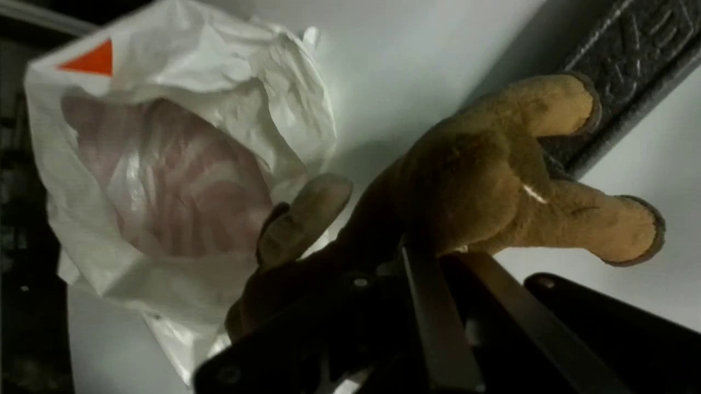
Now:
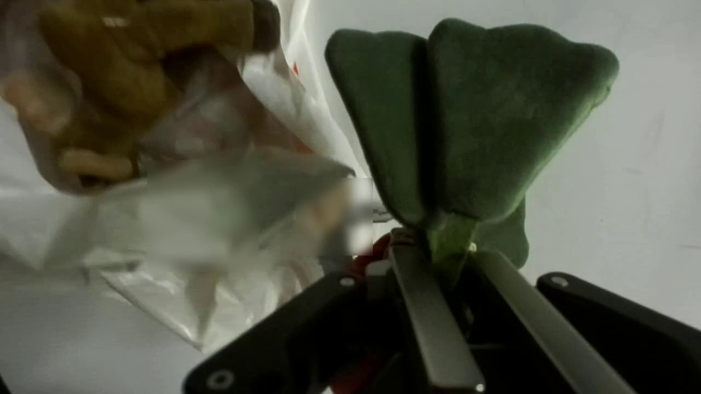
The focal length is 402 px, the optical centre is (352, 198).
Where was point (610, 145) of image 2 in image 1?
hidden
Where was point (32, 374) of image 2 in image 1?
[90, 359]
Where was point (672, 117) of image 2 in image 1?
hidden
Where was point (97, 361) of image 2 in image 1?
[133, 365]
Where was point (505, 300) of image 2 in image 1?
on the gripper
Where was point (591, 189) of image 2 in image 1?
hidden
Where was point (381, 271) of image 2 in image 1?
on the gripper
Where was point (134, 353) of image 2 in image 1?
[158, 368]
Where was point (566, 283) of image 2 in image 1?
on the gripper
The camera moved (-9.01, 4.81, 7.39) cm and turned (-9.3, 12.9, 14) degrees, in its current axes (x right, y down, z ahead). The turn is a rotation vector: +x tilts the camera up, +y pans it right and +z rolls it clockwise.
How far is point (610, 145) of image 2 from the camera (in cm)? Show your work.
In image 1: hidden, so can't triangulate
Depth by eye ≈ 22.7 cm
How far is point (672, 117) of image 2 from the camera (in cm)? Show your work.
In image 1: hidden, so can't triangulate
Depth by eye ≈ 21.4 cm
